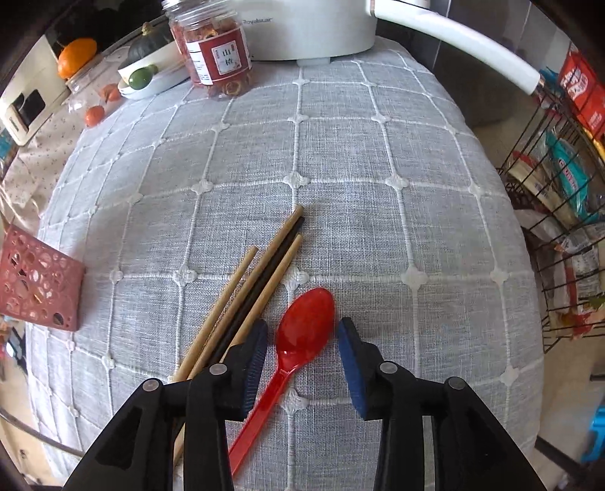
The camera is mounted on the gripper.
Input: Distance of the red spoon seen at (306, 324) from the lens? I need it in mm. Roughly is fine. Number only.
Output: 114
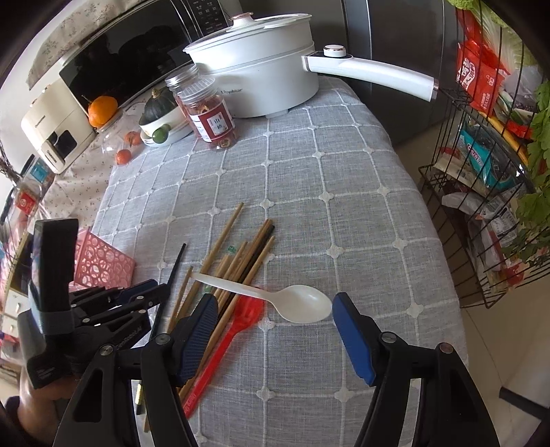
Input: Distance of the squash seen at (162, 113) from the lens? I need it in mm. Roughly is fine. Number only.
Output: 322
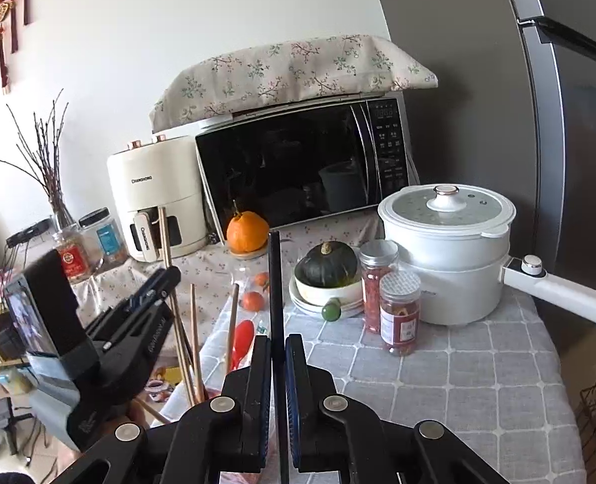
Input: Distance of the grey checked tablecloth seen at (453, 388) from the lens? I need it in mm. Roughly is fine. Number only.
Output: 344
